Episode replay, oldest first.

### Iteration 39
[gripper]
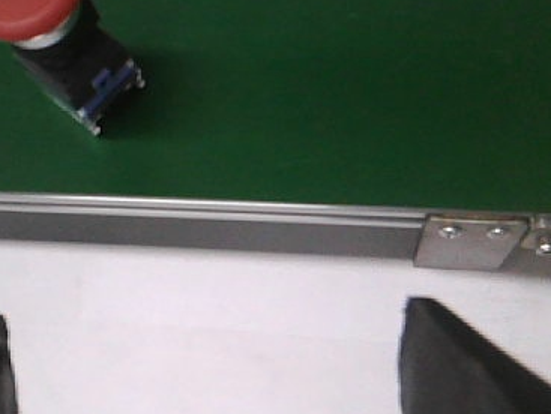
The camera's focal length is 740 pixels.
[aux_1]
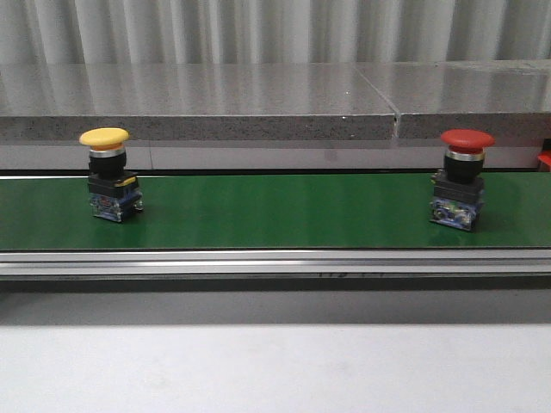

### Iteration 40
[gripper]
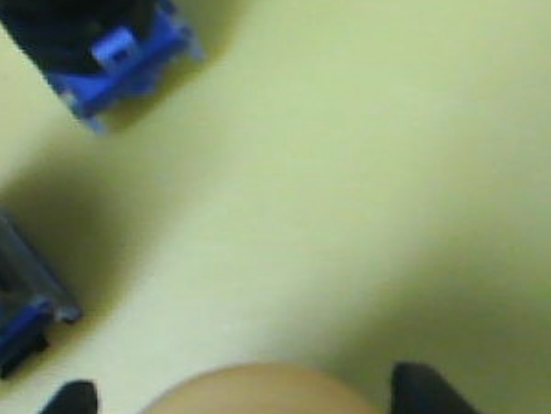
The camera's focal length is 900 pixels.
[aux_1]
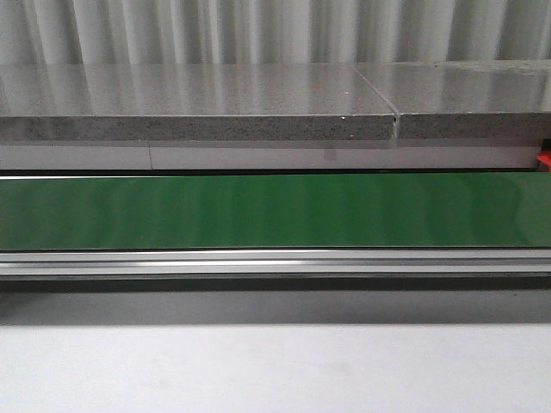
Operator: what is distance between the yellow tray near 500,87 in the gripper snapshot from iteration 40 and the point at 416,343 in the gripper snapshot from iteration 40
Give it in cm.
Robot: 5.5 cm
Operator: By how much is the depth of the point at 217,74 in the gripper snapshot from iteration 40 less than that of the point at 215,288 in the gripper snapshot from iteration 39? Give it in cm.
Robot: 13.2 cm
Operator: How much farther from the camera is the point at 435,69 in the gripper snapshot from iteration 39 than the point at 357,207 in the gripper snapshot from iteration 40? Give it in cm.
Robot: 9.3 cm
